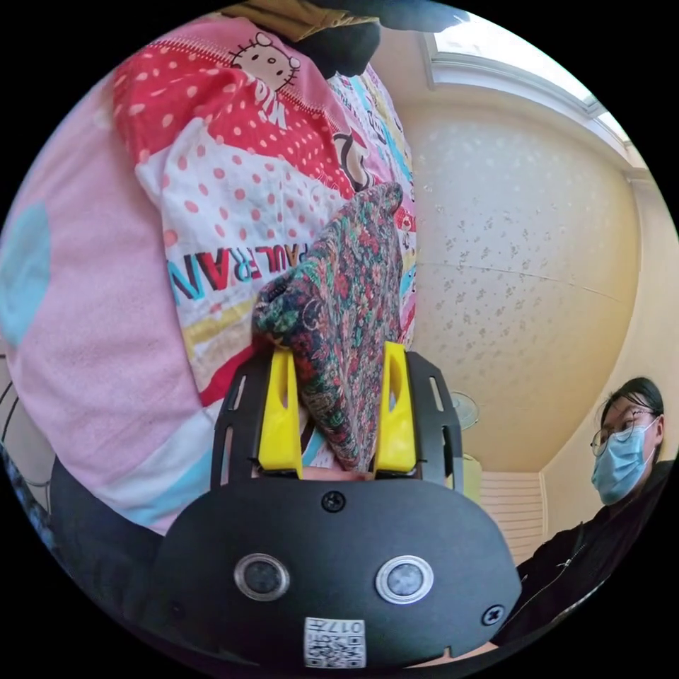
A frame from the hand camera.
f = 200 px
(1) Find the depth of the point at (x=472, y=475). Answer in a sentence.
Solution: Looking through the camera, the point at (x=472, y=475) is about 166.9 cm away.
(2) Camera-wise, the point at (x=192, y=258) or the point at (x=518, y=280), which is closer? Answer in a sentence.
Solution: Looking at the point at (x=192, y=258) and the point at (x=518, y=280), the camera sits closer to the point at (x=192, y=258).
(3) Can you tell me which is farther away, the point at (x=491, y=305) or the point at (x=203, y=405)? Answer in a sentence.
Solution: Between the point at (x=491, y=305) and the point at (x=203, y=405), the greater distance from the camera belongs to the point at (x=491, y=305).
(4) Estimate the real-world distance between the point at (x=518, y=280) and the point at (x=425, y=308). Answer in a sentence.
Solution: The segment joining the point at (x=518, y=280) and the point at (x=425, y=308) has a length of 73.5 cm.
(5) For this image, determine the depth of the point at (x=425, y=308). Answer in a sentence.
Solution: The image puts the point at (x=425, y=308) at a depth of 138.1 cm.
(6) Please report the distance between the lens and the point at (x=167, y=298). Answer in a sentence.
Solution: In camera coordinates, the point at (x=167, y=298) has a depth of 7.7 cm.
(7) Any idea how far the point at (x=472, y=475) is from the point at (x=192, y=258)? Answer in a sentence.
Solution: Going straight from the point at (x=472, y=475) to the point at (x=192, y=258) covers 263.2 cm.
